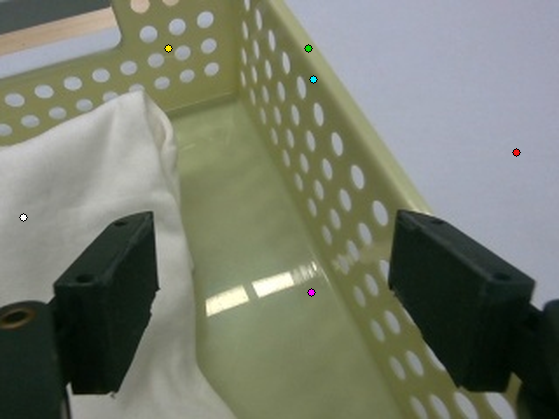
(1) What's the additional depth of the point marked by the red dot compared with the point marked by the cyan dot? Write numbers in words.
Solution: nine centimetres
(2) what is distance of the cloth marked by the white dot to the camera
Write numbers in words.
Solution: thirteen centimetres
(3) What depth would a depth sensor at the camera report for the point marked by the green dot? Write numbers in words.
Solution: fourteen centimetres
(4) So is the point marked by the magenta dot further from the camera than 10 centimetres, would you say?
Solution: yes
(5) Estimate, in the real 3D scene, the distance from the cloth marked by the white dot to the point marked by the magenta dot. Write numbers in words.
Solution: thirteen centimetres
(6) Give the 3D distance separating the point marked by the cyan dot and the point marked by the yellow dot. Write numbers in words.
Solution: ten centimetres
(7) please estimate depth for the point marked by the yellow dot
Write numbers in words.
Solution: twenty centimetres
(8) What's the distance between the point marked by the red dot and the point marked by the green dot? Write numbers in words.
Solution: fifteen centimetres
